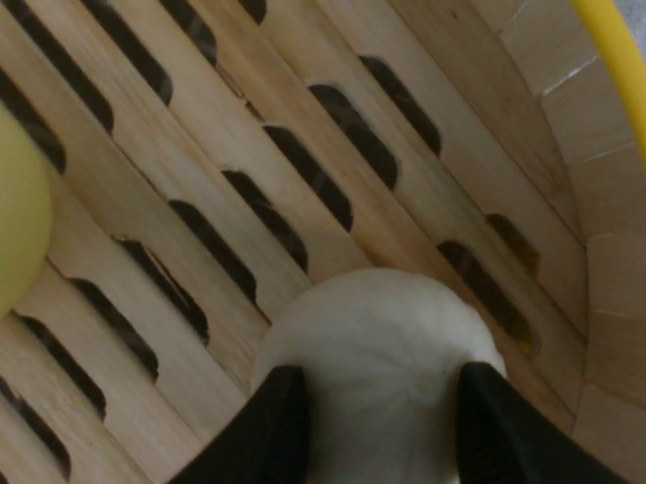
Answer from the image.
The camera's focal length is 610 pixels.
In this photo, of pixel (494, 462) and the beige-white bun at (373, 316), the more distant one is the beige-white bun at (373, 316).
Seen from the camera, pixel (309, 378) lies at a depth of 114 millimeters.
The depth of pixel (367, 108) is 149 millimeters.
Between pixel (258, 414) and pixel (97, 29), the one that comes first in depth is pixel (258, 414).
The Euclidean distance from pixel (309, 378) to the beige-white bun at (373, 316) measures 17 millimeters.
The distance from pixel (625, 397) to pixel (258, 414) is 84 millimeters.
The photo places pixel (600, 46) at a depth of 116 millimeters.
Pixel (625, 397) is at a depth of 129 millimeters.
